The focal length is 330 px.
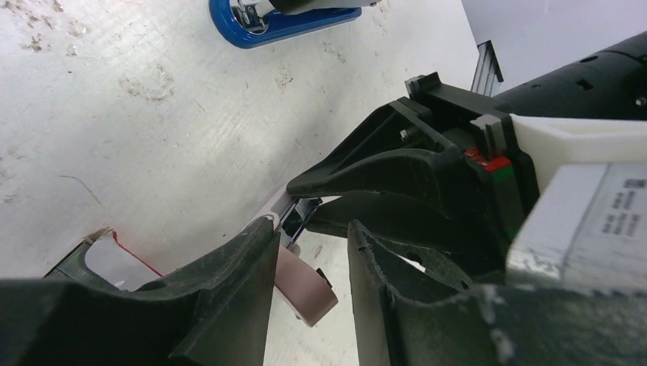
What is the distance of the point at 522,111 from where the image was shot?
0.130 meters

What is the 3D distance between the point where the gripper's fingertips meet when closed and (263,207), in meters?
0.061

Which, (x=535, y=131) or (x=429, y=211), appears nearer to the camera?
(x=535, y=131)

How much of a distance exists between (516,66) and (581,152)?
0.674 meters

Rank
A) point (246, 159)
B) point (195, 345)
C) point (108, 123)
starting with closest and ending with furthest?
point (195, 345) → point (108, 123) → point (246, 159)

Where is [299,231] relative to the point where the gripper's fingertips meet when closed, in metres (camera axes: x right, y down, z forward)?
(-0.008, 0.009, 0.047)

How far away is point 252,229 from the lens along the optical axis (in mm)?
123

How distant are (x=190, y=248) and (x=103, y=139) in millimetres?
64

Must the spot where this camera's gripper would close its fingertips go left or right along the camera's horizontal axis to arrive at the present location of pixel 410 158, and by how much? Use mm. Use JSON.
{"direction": "right", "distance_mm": 37}

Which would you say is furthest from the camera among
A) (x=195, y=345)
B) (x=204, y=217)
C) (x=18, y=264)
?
(x=204, y=217)

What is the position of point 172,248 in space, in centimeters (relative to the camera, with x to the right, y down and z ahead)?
(-7.2, 3.0, 15.9)

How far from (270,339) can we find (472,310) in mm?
191

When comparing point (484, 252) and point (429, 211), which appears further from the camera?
point (429, 211)

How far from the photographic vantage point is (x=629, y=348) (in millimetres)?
29

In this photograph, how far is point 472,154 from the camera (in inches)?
4.36

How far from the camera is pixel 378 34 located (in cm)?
32.3

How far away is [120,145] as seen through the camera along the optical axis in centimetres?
14.6

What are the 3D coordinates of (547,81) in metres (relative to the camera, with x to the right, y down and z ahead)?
(0.094, -0.044, 0.135)

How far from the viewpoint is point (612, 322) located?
31 millimetres

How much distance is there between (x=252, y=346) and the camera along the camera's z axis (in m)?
0.101

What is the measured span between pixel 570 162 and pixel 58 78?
178mm

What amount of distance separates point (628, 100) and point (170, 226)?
198 mm

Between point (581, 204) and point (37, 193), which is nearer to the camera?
point (581, 204)

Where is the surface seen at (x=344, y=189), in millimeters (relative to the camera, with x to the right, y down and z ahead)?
(11, 1, 163)

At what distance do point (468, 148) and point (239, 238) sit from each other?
8.6cm

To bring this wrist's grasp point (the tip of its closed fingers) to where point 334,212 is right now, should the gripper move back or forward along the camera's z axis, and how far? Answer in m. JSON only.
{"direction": "forward", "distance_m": 0.045}

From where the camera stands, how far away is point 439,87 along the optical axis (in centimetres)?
16.4
